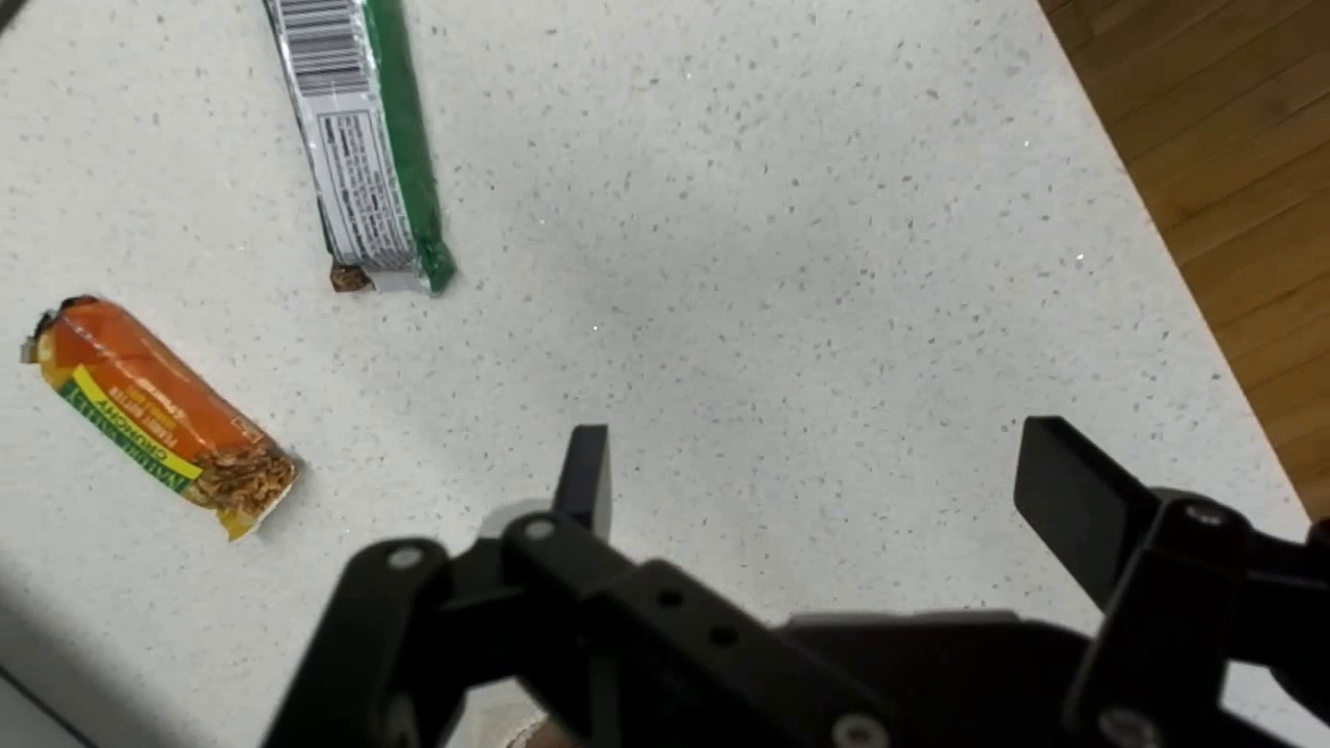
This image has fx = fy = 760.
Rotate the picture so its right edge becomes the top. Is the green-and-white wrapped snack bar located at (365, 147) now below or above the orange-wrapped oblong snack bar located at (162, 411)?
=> Above.
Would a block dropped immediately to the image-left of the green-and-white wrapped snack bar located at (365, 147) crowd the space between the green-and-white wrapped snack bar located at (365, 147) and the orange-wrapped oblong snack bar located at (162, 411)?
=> Yes.
